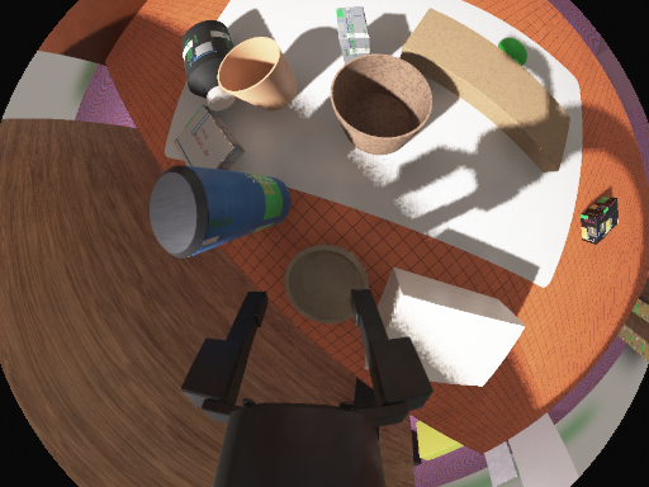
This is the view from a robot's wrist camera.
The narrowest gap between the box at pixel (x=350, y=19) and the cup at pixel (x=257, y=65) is 4.9 centimetres.
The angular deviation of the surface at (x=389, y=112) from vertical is 90°.
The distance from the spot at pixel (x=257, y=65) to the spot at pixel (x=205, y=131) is 9.4 centimetres.
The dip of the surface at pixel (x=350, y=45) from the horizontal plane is 89°.
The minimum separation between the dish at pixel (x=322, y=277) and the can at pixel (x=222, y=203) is 3.6 centimetres.
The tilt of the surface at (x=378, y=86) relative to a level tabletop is 86°.
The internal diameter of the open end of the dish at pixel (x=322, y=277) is 7.6 centimetres.
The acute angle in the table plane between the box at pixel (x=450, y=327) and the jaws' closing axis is 16°.
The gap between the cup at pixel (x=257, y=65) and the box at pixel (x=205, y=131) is 4.3 centimetres.
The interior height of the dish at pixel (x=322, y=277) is 1.9 centimetres.
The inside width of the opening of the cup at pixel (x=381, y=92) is 7.0 centimetres.
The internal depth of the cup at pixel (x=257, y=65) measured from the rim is 6.5 centimetres.
